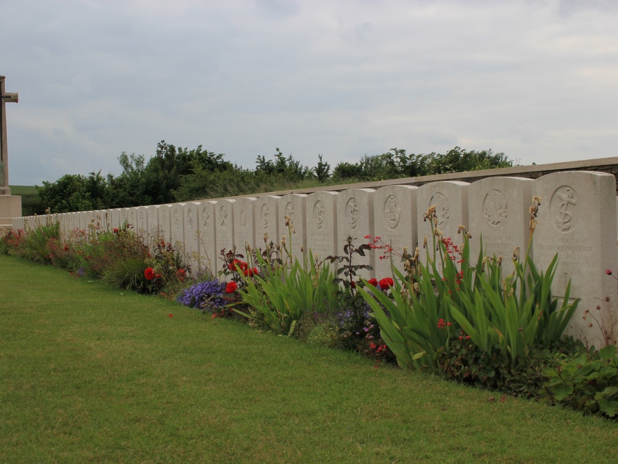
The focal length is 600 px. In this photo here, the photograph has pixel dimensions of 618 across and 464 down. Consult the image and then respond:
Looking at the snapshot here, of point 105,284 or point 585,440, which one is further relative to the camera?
point 105,284

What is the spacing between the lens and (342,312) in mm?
5351

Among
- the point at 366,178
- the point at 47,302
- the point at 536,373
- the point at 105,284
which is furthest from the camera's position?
the point at 366,178

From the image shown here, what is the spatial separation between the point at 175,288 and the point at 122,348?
342 centimetres

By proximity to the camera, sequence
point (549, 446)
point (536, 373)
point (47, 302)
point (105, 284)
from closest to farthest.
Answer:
point (549, 446), point (536, 373), point (47, 302), point (105, 284)

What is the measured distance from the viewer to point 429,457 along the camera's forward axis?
2.96 metres

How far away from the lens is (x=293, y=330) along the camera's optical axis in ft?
18.4

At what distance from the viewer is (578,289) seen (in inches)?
156

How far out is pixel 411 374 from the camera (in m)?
4.29

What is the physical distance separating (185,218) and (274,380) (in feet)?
19.1

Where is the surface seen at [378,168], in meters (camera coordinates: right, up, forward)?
(3.00, 2.77, 26.13)

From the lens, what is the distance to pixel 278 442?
10.4 ft

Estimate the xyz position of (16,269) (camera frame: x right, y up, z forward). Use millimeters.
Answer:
(-6447, -827, 13138)

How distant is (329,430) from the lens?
10.9ft

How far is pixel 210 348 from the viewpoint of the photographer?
5.23m

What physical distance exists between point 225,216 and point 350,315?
3664mm

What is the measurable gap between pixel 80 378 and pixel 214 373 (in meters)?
0.97

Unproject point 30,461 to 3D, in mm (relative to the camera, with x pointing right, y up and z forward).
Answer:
(-1386, -1141, 2967)

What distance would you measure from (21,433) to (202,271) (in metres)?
5.63

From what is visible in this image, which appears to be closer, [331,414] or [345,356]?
[331,414]

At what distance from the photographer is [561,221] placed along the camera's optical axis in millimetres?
4072

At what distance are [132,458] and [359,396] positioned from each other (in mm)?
1484

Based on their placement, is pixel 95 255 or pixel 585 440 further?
pixel 95 255
